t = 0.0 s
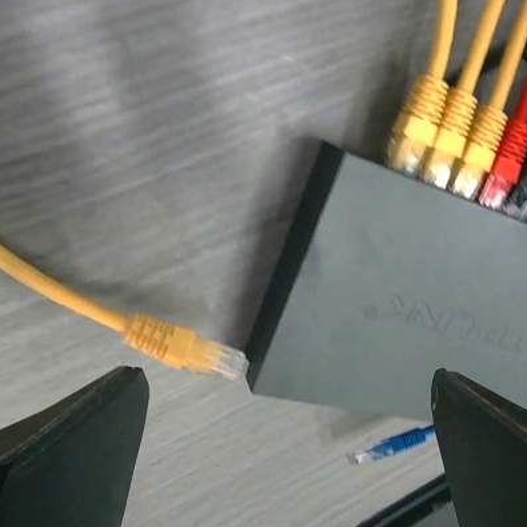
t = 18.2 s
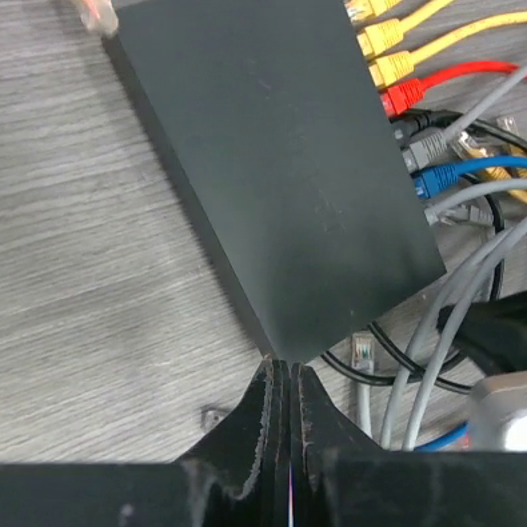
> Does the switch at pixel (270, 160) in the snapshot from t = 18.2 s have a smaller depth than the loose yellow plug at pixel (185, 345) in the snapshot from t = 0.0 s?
no
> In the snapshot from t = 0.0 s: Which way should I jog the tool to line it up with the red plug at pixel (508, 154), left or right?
right
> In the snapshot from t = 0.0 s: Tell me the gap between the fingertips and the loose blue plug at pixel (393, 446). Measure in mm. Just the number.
152
